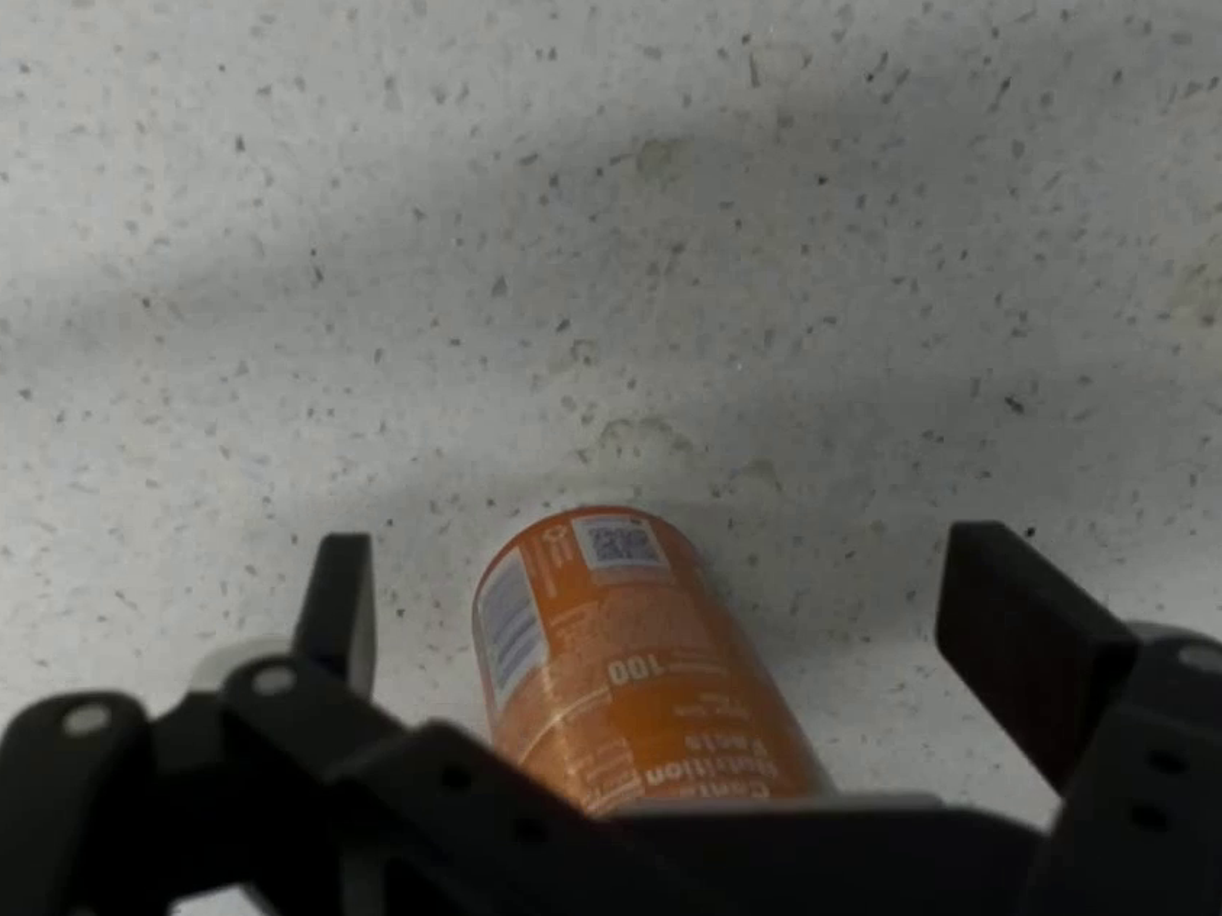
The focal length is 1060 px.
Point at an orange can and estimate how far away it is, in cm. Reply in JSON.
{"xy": [638, 712], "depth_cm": 16.5}
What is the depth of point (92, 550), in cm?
22.6
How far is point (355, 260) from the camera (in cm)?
20.4
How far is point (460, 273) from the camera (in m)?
0.208
